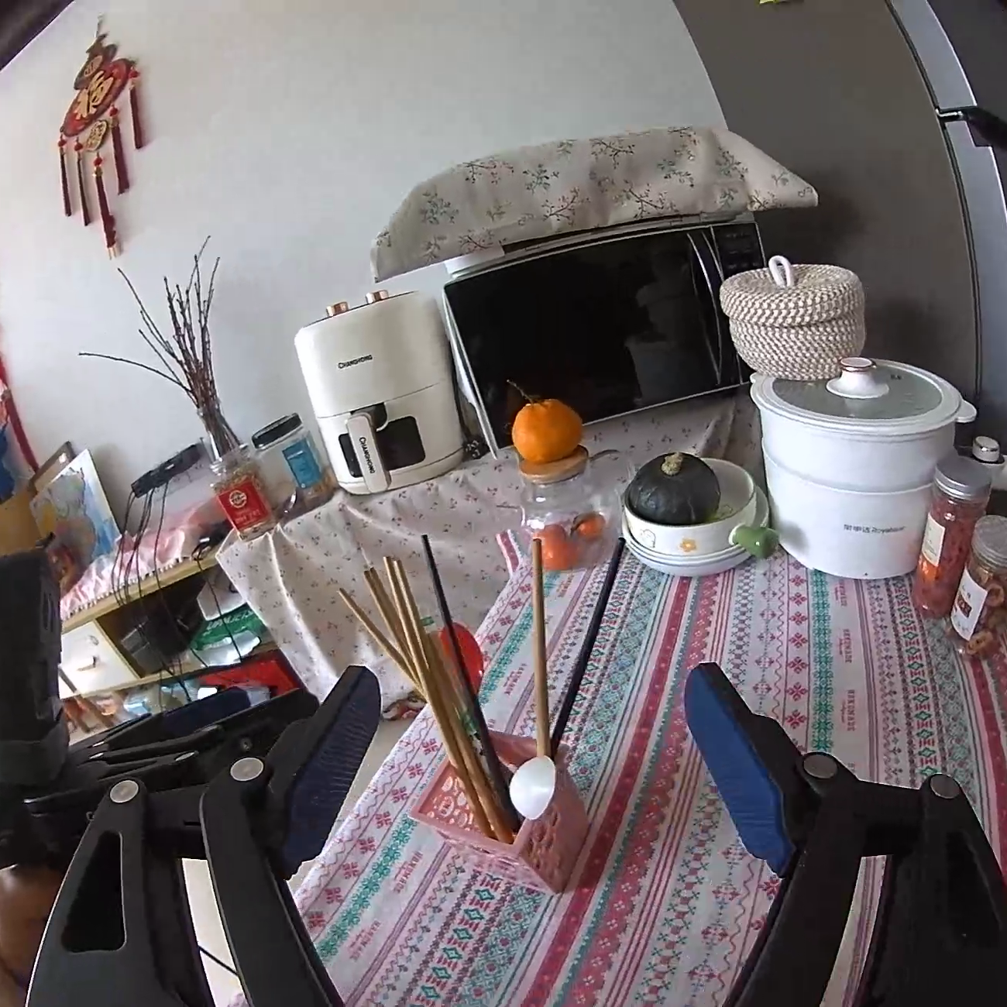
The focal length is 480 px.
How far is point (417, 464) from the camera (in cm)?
69.5
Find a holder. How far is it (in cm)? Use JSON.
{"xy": [541, 854], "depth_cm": 24.1}
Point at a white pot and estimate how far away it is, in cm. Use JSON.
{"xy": [856, 445], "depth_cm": 32.6}
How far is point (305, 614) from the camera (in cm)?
73.8
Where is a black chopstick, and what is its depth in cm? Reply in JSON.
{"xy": [615, 561], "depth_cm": 55.1}
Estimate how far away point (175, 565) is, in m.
0.739
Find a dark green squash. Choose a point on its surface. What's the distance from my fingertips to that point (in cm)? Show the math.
Where the fingertips would meet: pixel (538, 676), depth ~ 12.9 cm
Dark green squash: pixel (675, 487), depth ~ 47.3 cm
Ahead = object depth - fingertip depth = 47.3 - 12.9 = 34.4 cm
Right of the fingertips ~ 14.4 cm
Down from the fingertips ~ -9.5 cm
Total distance = sqrt(ahead**2 + right**2 + down**2) = sqrt(34.4**2 + 14.4**2 + (-9.5)**2) = 38.5 cm
